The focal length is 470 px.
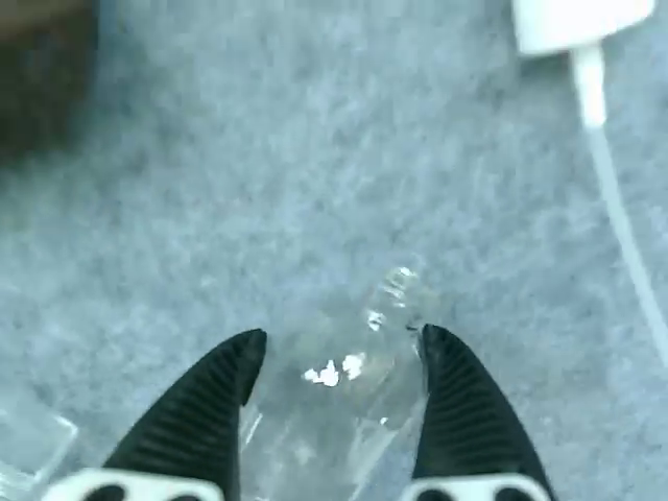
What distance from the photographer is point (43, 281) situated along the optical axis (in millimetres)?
126

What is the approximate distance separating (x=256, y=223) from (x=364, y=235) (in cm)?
2.8

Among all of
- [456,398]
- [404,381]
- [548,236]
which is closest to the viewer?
[456,398]

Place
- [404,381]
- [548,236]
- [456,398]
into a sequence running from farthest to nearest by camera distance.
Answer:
1. [404,381]
2. [548,236]
3. [456,398]

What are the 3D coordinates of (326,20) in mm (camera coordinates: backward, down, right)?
(-96, -47, -4)

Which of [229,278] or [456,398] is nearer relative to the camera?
[456,398]

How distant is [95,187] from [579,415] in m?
0.155

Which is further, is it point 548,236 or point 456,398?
point 548,236

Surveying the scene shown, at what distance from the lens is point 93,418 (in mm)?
150

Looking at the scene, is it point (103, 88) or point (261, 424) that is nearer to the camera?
point (103, 88)

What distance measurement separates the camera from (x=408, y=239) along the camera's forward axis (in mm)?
121

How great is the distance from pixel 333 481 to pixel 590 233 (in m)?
0.117

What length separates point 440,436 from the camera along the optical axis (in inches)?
3.45

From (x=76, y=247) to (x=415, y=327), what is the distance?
9.3 centimetres

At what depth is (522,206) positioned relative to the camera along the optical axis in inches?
4.59

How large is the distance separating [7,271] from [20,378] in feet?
0.126

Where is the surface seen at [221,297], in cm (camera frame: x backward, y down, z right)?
(-12.9, 1.3, -3.4)

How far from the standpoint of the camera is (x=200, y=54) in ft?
0.326

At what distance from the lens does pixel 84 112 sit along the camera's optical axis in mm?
105

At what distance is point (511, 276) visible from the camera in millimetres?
127

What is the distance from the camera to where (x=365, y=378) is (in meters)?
0.143

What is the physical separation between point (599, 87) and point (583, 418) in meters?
0.103

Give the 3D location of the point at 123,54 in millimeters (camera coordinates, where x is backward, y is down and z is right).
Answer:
(-99, -41, -47)
